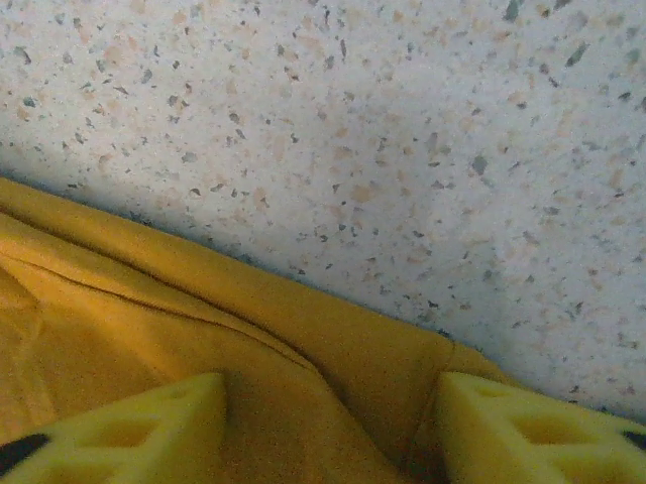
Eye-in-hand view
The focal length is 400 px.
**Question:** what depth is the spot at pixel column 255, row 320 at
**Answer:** roughly 9.5 cm

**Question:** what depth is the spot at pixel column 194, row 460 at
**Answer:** roughly 7.0 cm

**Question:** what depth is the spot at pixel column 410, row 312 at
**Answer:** roughly 9.8 cm

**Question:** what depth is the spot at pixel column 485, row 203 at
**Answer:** roughly 8.9 cm

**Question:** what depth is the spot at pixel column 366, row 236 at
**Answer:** roughly 9.4 cm

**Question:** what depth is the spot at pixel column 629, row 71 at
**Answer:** roughly 8.0 cm

